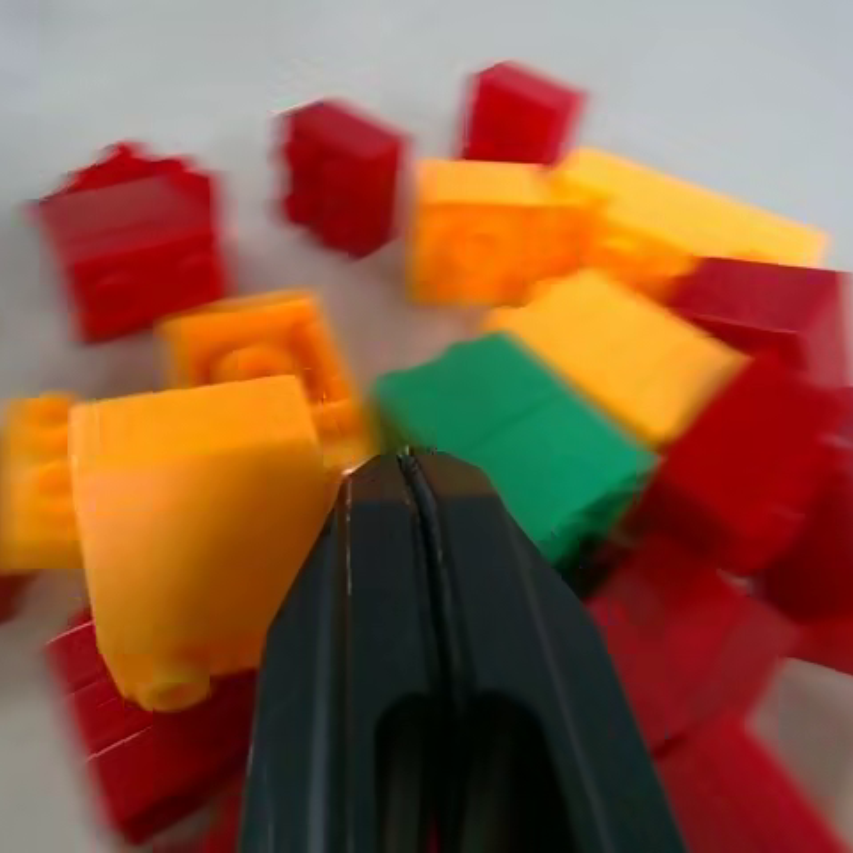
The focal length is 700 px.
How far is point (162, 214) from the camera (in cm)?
16.4
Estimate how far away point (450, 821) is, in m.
0.062
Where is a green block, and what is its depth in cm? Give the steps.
Position in the image: (521, 436)
Endpoints: (418, 367), (621, 514)
Size in pixels = sqrt((621 - 418)^2 + (514 - 367)^2) = 251 px
Actual size ≈ 4.4 cm
Depth = focal length * actual size / size in pixels = 700 * 4.4 / 251 = 12.3 cm
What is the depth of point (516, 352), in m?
0.132
